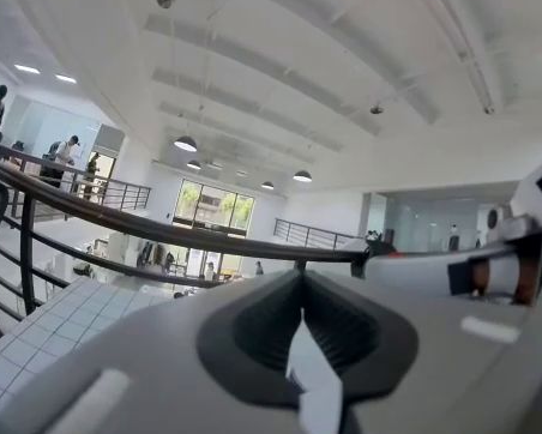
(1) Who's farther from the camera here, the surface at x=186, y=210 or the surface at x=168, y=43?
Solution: The surface at x=186, y=210.
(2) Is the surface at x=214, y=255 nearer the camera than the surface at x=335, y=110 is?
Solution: No.
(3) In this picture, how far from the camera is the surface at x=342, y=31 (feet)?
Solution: 4.8 ft.
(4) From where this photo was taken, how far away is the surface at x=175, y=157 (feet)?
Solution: 19.8 ft.
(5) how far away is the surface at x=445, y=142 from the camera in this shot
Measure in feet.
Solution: 8.2 ft.
